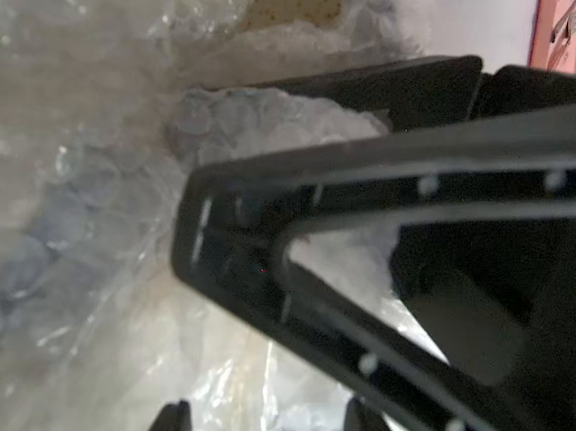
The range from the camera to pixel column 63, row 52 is 9.2 cm.
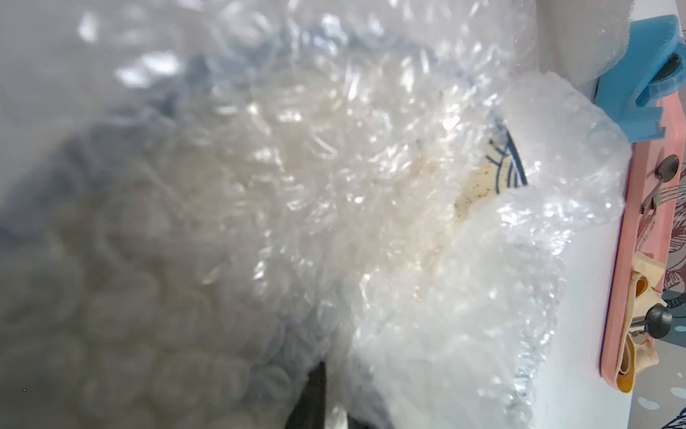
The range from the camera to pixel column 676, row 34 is 25.3 cm.
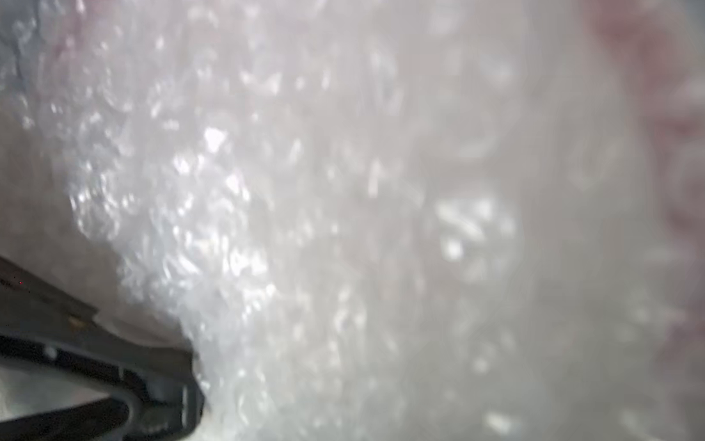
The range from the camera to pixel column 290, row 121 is 7.4 cm.
